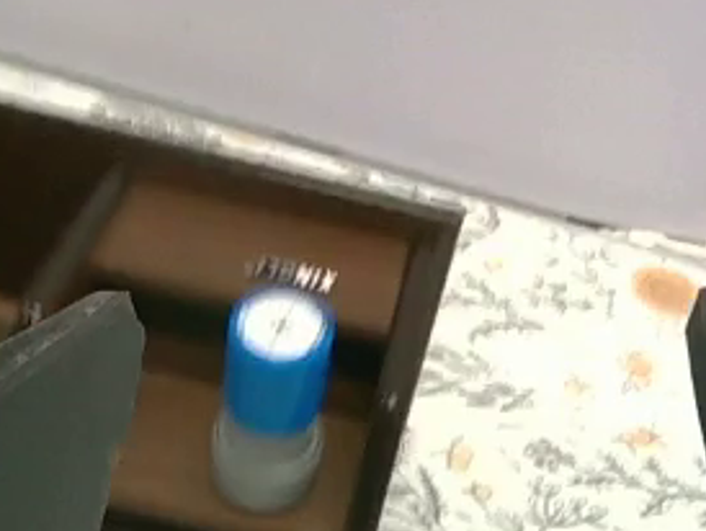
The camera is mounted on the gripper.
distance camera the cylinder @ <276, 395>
roughly 0.270 m
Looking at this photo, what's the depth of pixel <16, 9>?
roughly 0.634 m
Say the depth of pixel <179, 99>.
roughly 0.643 m
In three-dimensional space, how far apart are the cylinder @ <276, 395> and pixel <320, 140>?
roughly 0.381 m
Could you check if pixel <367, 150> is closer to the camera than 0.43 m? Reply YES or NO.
NO
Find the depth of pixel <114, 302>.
roughly 0.145 m
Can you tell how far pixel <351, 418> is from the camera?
roughly 0.324 m
